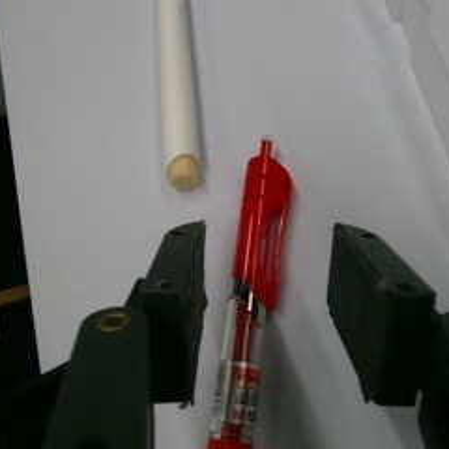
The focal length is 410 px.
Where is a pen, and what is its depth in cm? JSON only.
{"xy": [255, 281], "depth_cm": 12.4}
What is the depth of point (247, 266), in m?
0.13
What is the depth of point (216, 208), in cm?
14.5
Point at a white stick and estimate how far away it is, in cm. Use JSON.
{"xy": [176, 92], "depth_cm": 15.6}
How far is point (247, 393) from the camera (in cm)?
11.0
